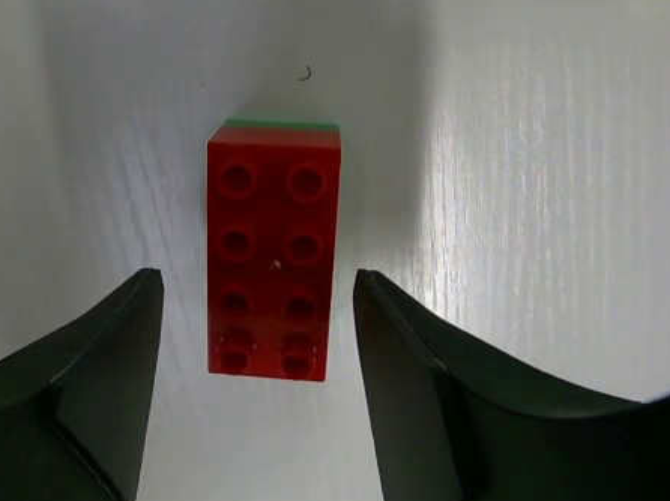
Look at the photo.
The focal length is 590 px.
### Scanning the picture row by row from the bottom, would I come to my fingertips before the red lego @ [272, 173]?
yes

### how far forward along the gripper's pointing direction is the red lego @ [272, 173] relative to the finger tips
1.4 cm

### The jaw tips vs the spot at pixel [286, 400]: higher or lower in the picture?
higher

